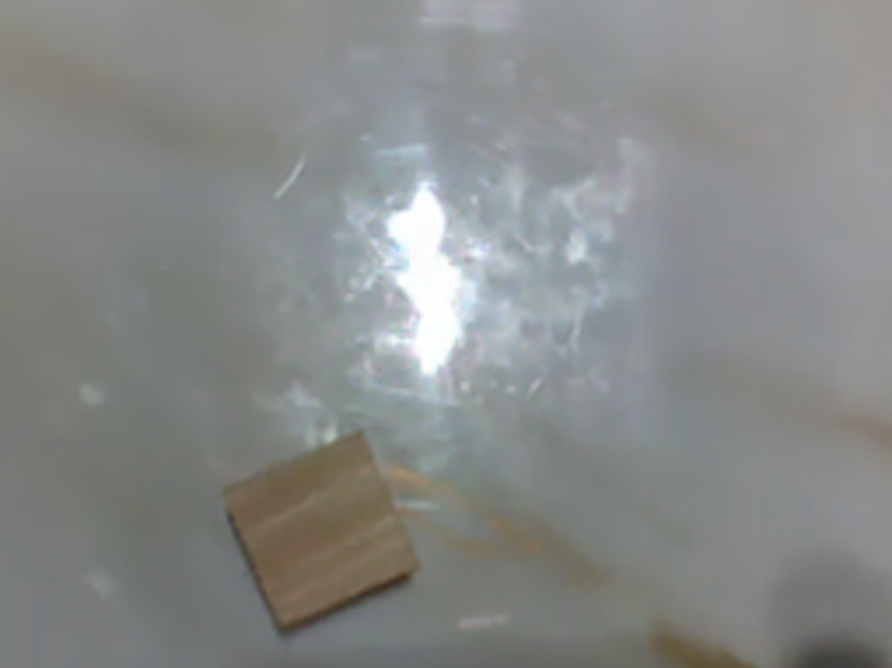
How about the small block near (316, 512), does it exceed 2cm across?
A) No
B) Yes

B

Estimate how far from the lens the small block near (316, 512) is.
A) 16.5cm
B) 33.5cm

B

